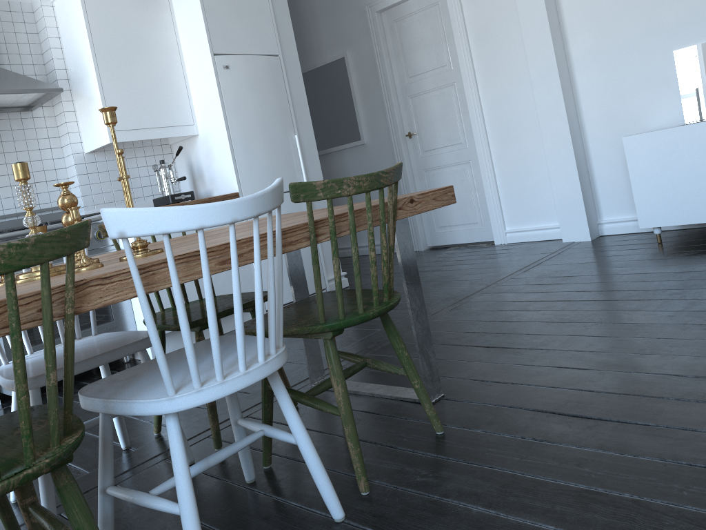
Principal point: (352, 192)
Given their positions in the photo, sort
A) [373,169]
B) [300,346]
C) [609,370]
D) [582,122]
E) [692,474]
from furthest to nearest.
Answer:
[373,169] → [582,122] → [300,346] → [609,370] → [692,474]

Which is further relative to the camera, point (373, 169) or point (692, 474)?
point (373, 169)

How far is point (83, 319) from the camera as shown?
340 centimetres

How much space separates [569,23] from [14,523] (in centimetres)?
453

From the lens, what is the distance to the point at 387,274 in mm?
1728

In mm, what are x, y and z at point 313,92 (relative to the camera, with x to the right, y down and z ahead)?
(-431, -1083, 6597)

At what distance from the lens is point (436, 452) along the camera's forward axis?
5.64 ft

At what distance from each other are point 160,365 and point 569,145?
13.1ft

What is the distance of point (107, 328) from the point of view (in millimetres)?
3489

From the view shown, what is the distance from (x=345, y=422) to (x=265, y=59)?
321cm

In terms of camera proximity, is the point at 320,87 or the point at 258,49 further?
the point at 320,87

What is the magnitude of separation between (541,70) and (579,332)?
266 centimetres

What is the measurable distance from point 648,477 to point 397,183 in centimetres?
97

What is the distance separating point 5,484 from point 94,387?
1.59ft

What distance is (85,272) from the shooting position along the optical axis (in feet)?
4.60

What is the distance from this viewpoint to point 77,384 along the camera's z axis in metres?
3.36

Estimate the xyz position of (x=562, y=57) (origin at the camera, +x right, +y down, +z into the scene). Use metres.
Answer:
(1.60, -1.03, 4.65)

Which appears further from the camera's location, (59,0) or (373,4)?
(373,4)

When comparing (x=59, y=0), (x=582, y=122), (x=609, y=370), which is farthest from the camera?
(x=582, y=122)

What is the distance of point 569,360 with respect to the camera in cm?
222

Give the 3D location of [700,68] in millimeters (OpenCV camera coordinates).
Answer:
(2338, -832, 4082)

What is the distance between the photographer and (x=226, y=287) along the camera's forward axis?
3.88 m

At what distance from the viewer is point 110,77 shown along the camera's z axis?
12.6 feet
